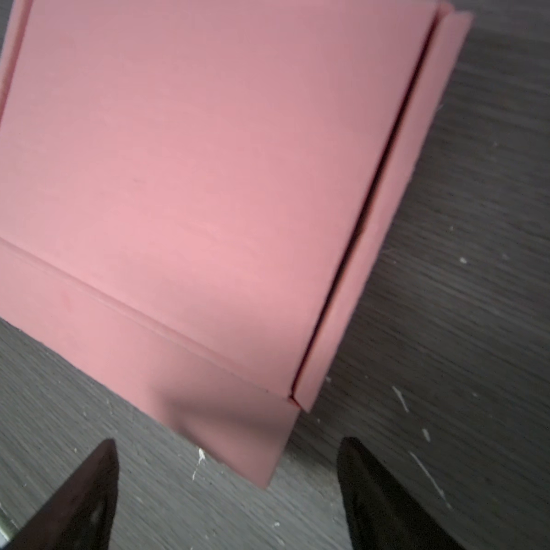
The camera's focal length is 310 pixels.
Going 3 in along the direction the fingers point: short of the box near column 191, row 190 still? no
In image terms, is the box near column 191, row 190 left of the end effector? yes
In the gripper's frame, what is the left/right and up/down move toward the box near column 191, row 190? 0.4 in to the left; 2.7 in up
